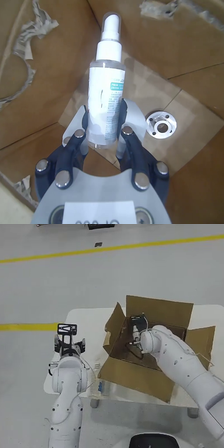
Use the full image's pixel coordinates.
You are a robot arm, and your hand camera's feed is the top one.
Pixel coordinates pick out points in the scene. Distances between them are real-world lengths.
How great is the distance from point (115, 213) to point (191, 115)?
0.239m

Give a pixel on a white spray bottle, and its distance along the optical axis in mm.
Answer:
(104,92), 115 mm

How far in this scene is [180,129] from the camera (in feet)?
0.745

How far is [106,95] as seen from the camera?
0.382 feet

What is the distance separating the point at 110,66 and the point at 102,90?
0.091ft

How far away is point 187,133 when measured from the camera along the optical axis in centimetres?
22.7

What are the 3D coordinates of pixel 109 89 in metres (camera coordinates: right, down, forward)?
(-0.004, -0.025, 0.115)

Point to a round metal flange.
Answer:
[161,125]

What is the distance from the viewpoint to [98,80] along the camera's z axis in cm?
11.3

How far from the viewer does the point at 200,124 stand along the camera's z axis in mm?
220

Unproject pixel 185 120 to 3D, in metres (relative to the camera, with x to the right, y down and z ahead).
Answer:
(0.154, 0.017, 0.222)

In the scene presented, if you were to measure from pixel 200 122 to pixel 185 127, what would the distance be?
1.27 inches

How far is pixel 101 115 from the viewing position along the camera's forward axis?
0.121 m

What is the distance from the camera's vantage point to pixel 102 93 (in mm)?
116

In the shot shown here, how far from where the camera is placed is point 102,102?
118 mm
